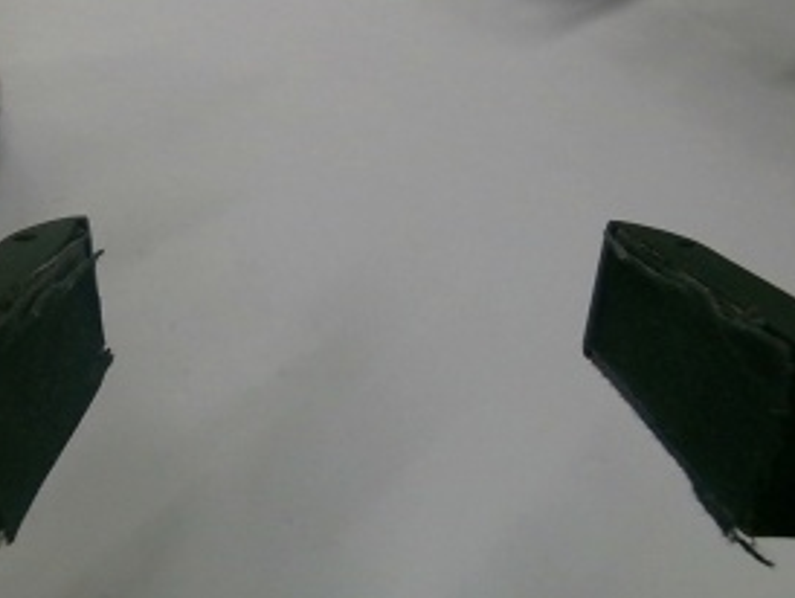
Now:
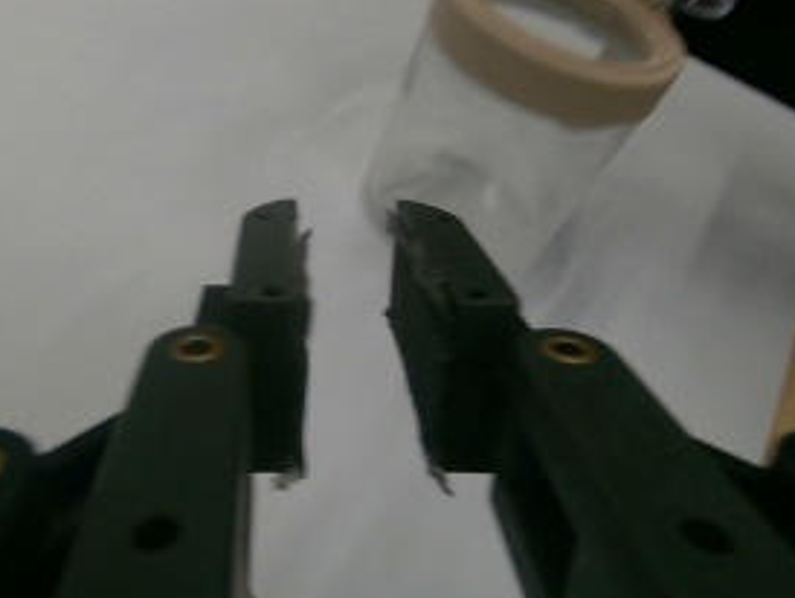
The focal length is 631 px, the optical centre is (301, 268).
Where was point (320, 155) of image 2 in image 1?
[526, 66]
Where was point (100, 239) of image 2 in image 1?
[343, 112]
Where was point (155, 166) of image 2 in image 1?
[383, 61]
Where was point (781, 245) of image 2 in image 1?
out of view
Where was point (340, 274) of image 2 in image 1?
[550, 162]
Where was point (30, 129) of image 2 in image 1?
[277, 23]
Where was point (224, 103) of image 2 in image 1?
[437, 16]
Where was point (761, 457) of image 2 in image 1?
out of view
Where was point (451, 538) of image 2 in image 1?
hidden
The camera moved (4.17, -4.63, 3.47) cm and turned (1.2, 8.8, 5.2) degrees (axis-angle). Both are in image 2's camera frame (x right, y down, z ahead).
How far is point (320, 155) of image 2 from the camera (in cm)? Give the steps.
Match in image 1: (526, 66)
Lens distortion: small
Corrected for the turn = (526, 66) rotated by (-1.2, -8.8, -5.2) degrees = (403, 74)
Parallax in x = 403 - 320 = 83 px
Pixels from centre = 403 - 301 = 102 px
Depth = (focal length * move right - pixels from centre * move ahead) / parallax = (631 * 4.17 - 102 * 3.47) / 83 = (2631.27 - 353.94) / 83 = 2277.33 / 83 = 27.4 cm
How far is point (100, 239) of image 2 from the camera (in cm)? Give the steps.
Match in image 1: (343, 112)
Lens distortion: small
Corrected for the turn = (343, 112) rotated by (-1.2, -8.8, -5.2) degrees = (232, 127)
Parallax in x = 232 - 100 = 132 px
Pixels from centre = 232 - 301 = -69 px
Depth = (focal length * move right - pixels from centre * move ahead) / parallax = (631 * 4.17 - (-69) * 3.47) / 132 = (2631.27 - (-239.43)) / 132 = 2870.7 / 132 = 21.7 cm
